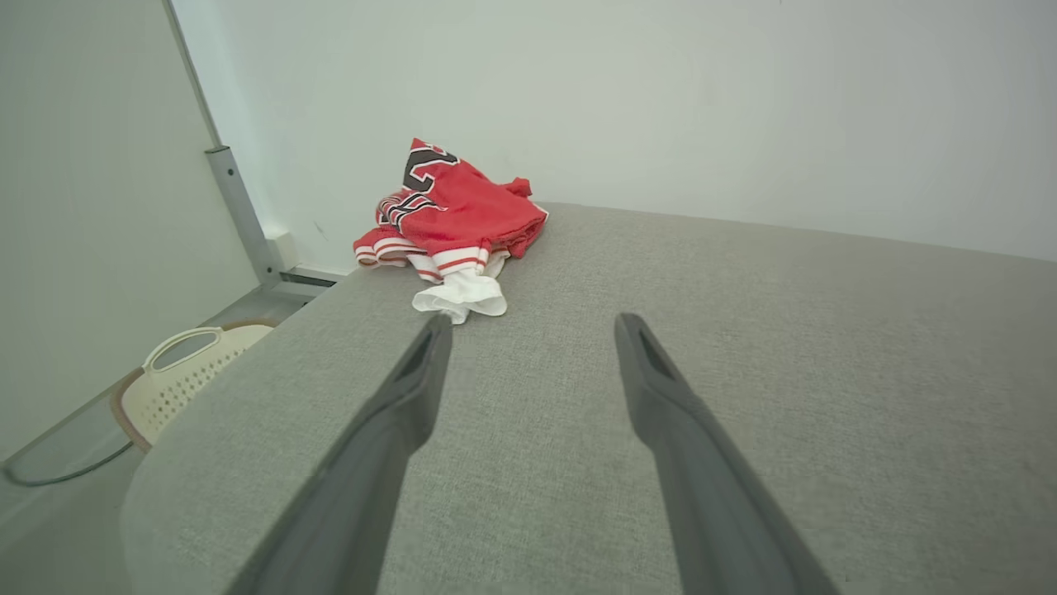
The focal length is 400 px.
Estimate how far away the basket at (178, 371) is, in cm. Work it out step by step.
True size ≈ 21.2 cm
Opposite edges: (122, 427), (228, 324)
Size in the image = √((228 - 122)² + (427 - 324)²) = 148 px
Depth = focal length · true size / size in the image = 400 · 21.2 / 148 = 57.3 cm
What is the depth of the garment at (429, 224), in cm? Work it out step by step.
True size ≈ 13.2 cm
Opposite edges: (380, 202), (505, 259)
Size in the image = √((505 - 380)² + (259 - 202)²) = 137 px
Depth = focal length · true size / size in the image = 400 · 13.2 / 137 = 38.5 cm
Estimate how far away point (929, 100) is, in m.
0.488
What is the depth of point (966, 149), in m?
0.498
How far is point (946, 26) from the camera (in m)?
0.447
